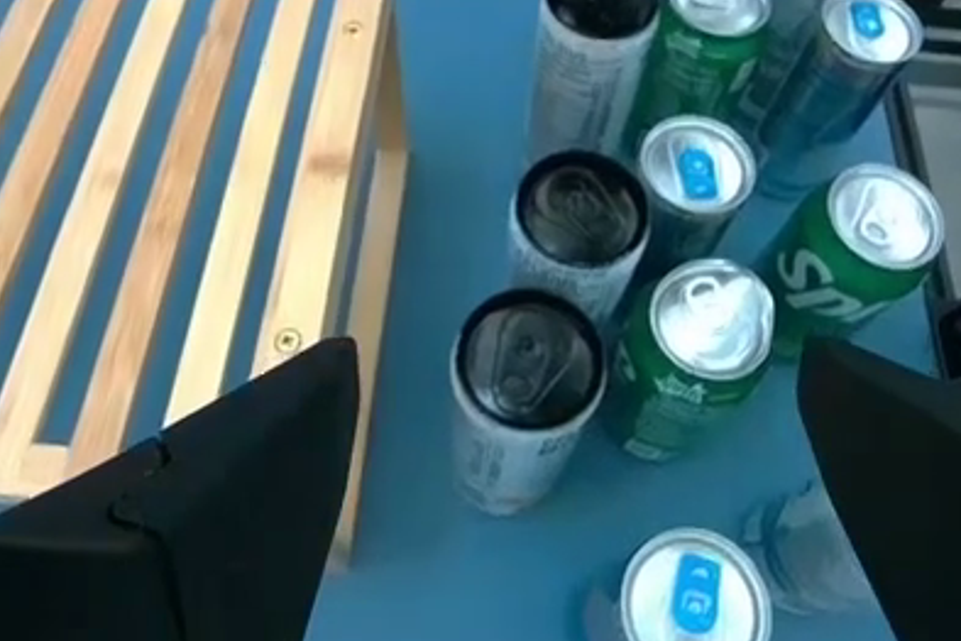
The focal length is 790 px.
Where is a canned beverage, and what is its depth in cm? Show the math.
Pixel: (849, 255)
Edge pixels: (804, 201), (880, 312)
Apparent size = sqrt((880 - 804)^2 + (312 - 201)^2) = 135 px
Physical size: about 6.4 cm
Distance = focal length * physical size / apparent size = 790 * 6.4 / 135 = 37.5 cm
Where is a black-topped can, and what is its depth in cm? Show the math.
Pixel: (578, 206)
Edge pixels: (515, 200), (639, 257)
Apparent size = sqrt((639 - 515)^2 + (257 - 200)^2) = 136 px
Physical size: about 5.5 cm
Distance = focal length * physical size / apparent size = 790 * 5.5 / 136 = 31.9 cm
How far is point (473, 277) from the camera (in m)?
0.477
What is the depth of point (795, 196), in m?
0.500
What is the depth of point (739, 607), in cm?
27.2
